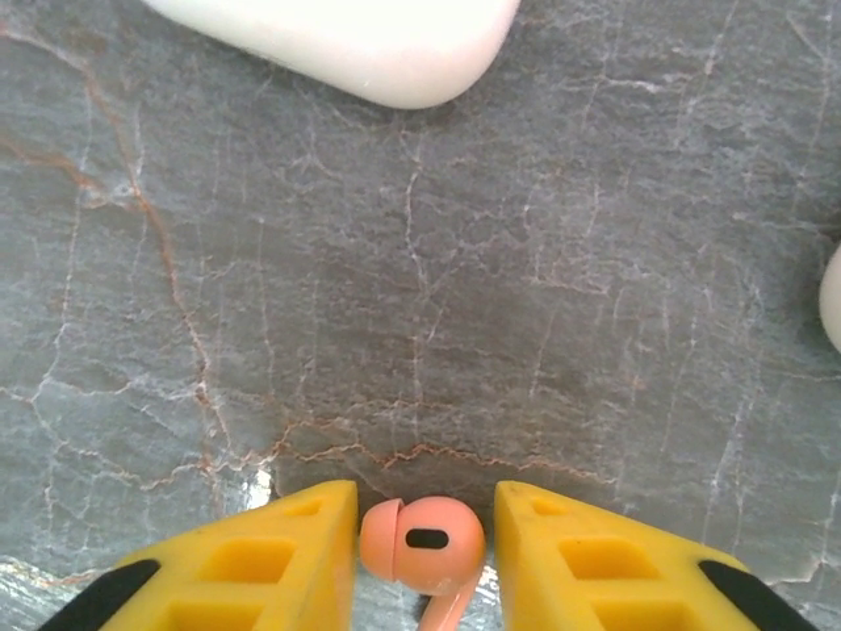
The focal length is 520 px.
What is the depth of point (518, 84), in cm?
8.3
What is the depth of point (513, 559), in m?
0.08
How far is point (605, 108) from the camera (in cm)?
8.3
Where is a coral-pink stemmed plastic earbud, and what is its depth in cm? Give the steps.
Location: (425, 544)
Edges: (363, 563), (482, 563)
Apparent size = 482 - 363 = 119 px
Real size ≈ 2.0 cm
Distance from the camera = focal length * real size / apparent size = 520 * 2.0 / 119 = 8.7 cm
